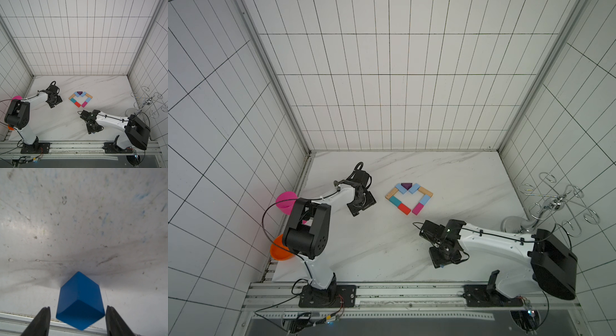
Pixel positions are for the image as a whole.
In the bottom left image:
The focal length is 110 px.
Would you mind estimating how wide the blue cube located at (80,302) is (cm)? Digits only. 4.5
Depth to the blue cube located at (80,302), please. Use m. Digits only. 0.082
